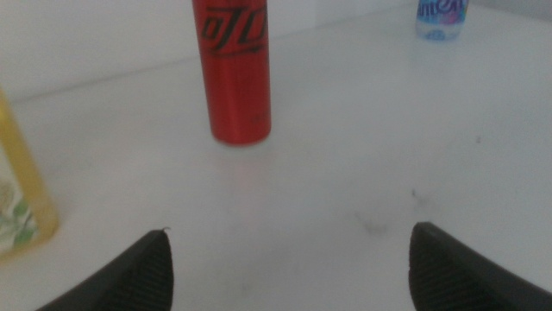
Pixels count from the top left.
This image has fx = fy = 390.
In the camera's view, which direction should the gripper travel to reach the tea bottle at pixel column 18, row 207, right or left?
left
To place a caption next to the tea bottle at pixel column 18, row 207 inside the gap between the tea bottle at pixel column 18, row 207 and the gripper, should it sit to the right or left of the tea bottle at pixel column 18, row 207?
right
